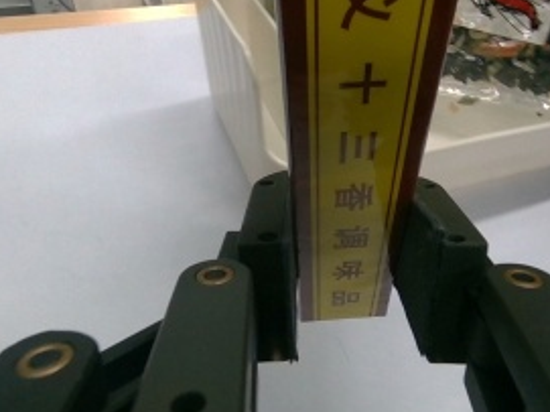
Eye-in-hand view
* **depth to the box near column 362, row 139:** 7.7 cm
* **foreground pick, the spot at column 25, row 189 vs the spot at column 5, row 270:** the spot at column 5, row 270
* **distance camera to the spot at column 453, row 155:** 20.6 cm
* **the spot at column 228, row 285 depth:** 7.4 cm
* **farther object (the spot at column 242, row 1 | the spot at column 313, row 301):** the spot at column 242, row 1
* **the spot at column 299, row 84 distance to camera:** 7.1 cm
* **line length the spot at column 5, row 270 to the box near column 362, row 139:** 18.5 cm
